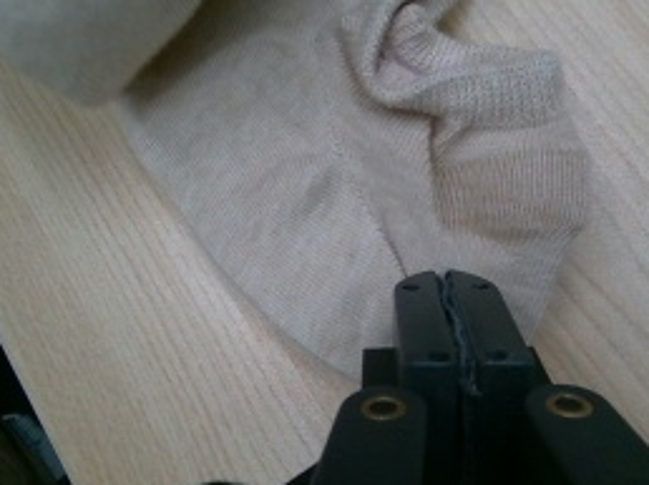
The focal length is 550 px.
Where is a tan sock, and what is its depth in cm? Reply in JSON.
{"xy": [360, 147], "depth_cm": 11.1}
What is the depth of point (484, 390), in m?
0.062
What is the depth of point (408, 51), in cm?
11.8
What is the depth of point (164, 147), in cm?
13.1
